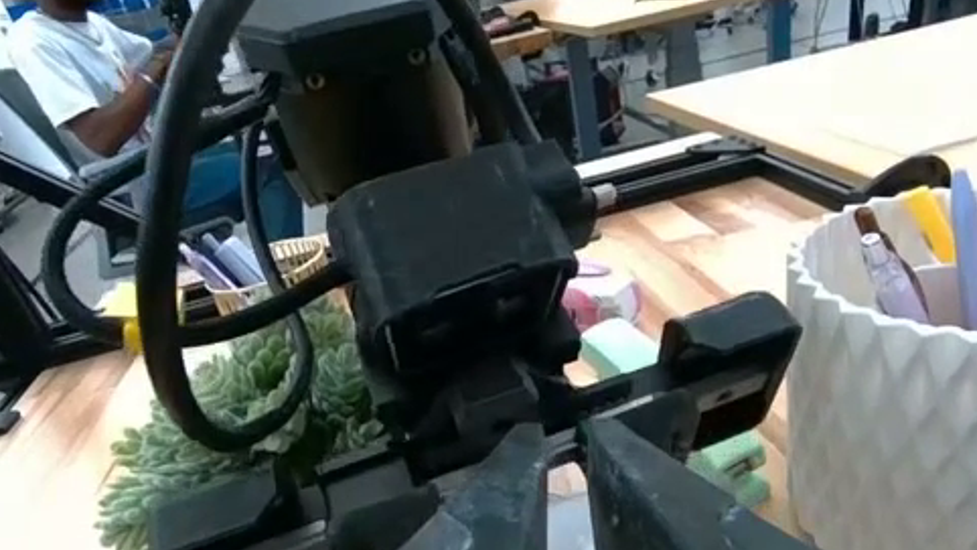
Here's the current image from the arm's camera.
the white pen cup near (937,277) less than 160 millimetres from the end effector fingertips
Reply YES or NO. NO.
